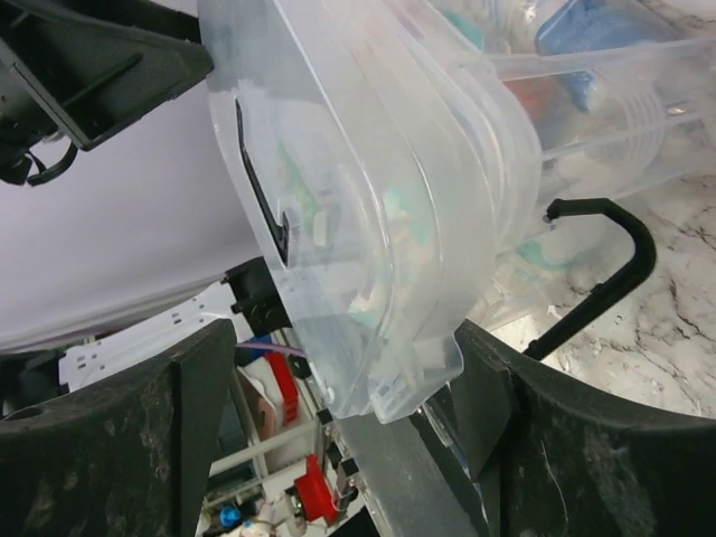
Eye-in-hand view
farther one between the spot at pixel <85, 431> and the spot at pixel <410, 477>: The spot at pixel <410, 477>.
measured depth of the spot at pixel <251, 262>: 530 millimeters.
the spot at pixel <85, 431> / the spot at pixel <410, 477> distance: 601 millimeters.
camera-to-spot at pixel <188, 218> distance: 742 millimeters.
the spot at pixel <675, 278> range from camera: 199 millimeters.
